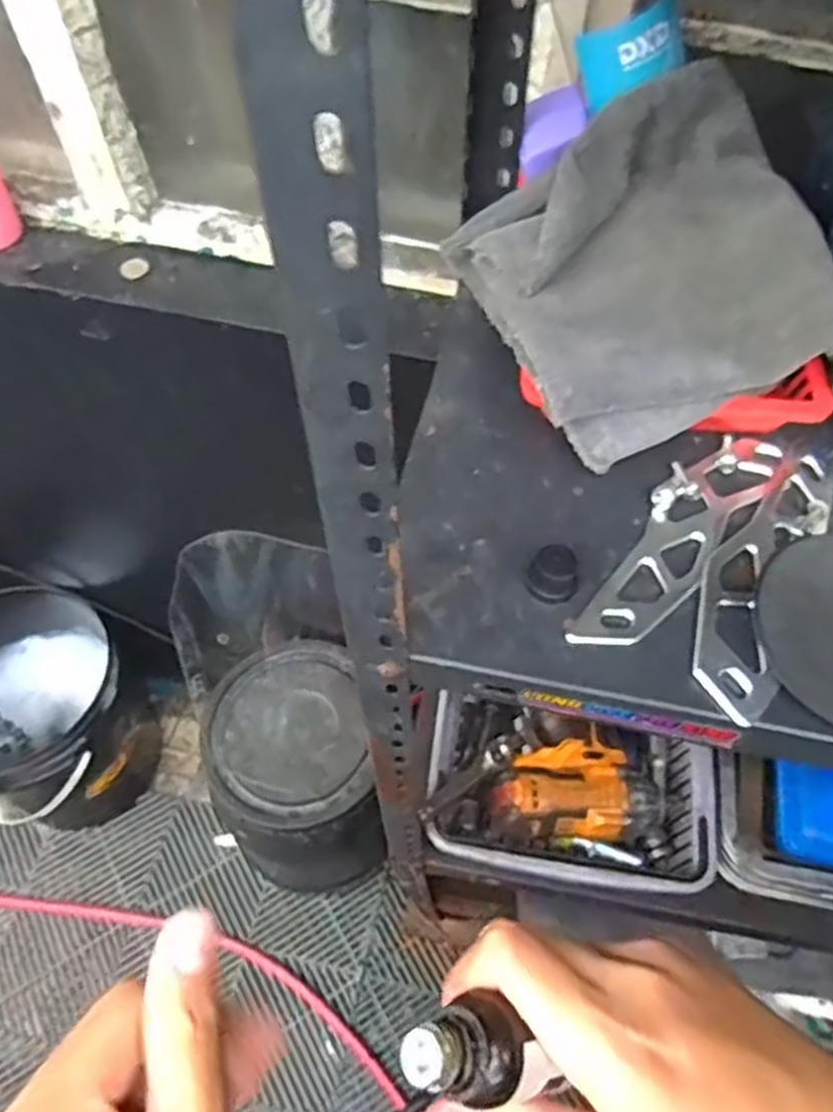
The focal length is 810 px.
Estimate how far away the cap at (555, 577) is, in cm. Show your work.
Opposite edges: (552, 543), (551, 604)
Actual size ~ 2.9 cm
Apparent size = sqrt((552 - 551)**2 + (604 - 543)**2) = 61 px
Distance = focal length * actual size / apparent size = 810 * 2.9 / 61 = 38.5 cm
